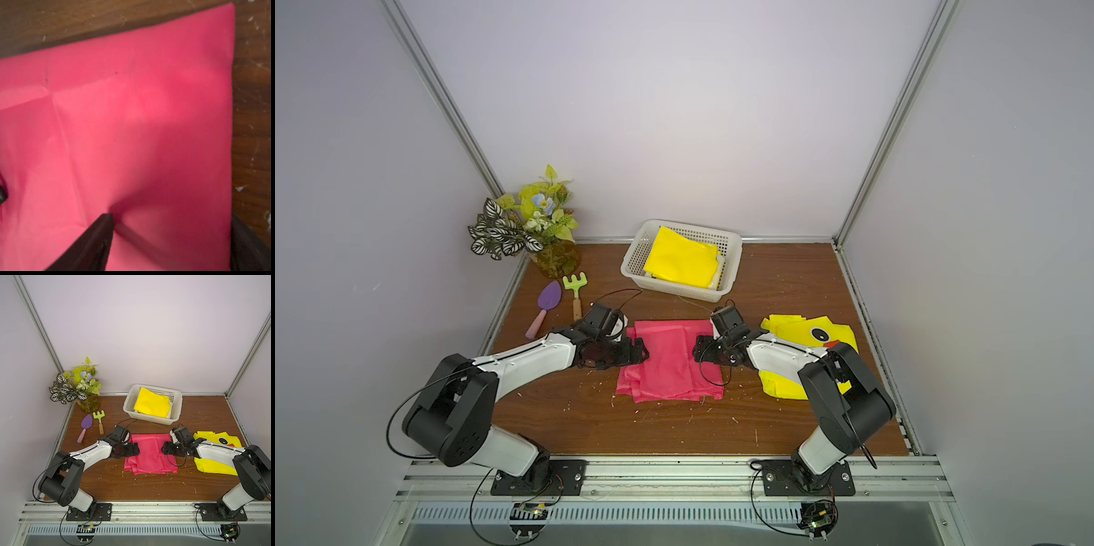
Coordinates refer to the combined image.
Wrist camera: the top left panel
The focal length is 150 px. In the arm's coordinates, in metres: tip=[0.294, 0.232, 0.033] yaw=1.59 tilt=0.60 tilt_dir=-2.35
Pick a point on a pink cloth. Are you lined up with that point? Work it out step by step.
Pink cloth: at (125, 105)
Spot straight below the gripper: (165, 223)
Error right in the picture ≈ -0.019 m
Error up in the picture ≈ 0.067 m
Picture right, in the arm's axes = (cos(yaw), sin(yaw)) = (cos(1.59), sin(1.59)) = (-0.019, 1.000)
Picture up, in the arm's axes = (-sin(yaw), cos(yaw)) = (-1.000, -0.019)
Move = error right × picture right + error up × picture up = -0.019 × (-0.019, 1.000) + 0.067 × (-1.000, -0.019) = (-0.067, -0.020) m
Goal = tip + move = (0.294, 0.232) + (-0.067, -0.020) = (0.227, 0.212) m
Length of the move = √((-0.067)² + (-0.020)²) = 0.070 m
Lined up (within 0.02 m)? 0.070 ≥ 0.02, so no
